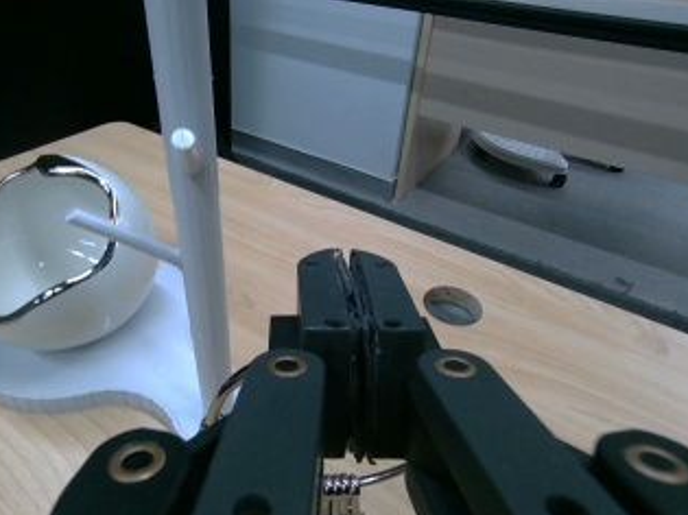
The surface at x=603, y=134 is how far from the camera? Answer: Approximately 1.305 metres.
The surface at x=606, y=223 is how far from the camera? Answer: Approximately 1.690 metres.
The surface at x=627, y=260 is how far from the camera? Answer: Approximately 1.520 metres.
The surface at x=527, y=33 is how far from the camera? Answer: Approximately 1.267 metres.
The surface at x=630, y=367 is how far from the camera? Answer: Approximately 0.378 metres.
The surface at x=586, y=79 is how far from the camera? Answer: Approximately 1.258 metres.
